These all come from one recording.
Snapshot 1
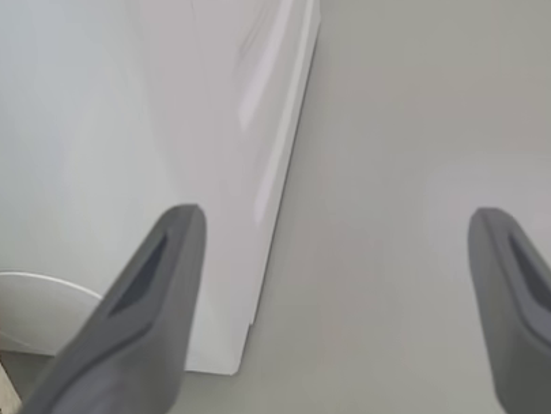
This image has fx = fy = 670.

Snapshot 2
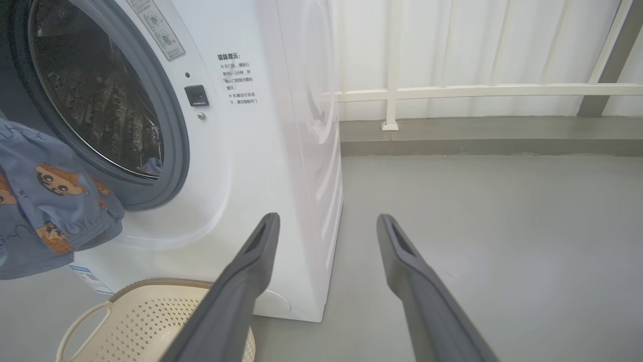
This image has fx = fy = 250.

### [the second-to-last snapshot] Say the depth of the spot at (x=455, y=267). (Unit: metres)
0.541m

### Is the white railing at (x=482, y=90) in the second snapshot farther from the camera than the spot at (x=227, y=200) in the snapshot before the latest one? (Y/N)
Y

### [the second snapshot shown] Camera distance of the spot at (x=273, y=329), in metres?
0.529m

